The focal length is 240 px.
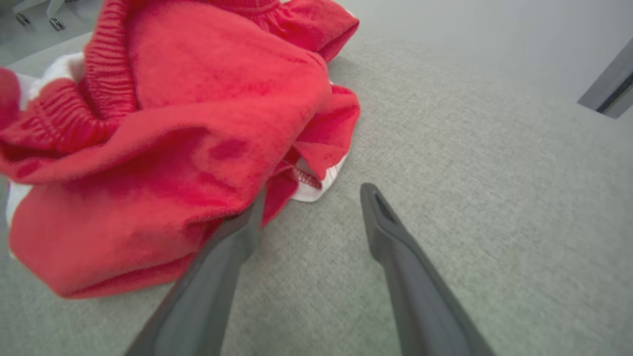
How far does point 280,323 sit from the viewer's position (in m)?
0.09

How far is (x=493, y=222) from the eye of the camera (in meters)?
0.12

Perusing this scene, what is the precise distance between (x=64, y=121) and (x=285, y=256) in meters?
0.09

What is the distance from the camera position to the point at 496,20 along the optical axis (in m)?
0.44

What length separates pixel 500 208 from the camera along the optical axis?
12.4 cm

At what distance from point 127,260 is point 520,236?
167 mm

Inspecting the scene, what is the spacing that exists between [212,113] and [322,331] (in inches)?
3.45

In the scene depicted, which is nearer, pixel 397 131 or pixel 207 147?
pixel 207 147

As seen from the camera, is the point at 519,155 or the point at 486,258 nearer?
the point at 486,258

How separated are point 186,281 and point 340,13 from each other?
19.6cm

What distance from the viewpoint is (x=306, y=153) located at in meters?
0.12

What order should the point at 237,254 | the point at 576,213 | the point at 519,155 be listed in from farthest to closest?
the point at 519,155
the point at 576,213
the point at 237,254

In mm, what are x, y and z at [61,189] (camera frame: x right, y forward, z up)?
(-94, 86, -6)

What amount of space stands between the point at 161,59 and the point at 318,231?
0.10 meters

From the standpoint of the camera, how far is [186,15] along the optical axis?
0.11 metres

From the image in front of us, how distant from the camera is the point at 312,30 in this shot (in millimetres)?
168

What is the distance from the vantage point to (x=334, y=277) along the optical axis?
0.334ft

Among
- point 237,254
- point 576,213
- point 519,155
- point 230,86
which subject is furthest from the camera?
point 519,155

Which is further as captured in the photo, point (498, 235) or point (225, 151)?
point (498, 235)

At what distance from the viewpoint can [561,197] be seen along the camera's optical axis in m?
0.13

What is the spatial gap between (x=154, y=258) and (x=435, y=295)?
9.3 cm

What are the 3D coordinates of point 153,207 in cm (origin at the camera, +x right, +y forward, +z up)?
(-5.6, 8.3, -1.1)

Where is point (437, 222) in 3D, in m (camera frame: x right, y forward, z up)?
(0.060, 0.117, -0.024)
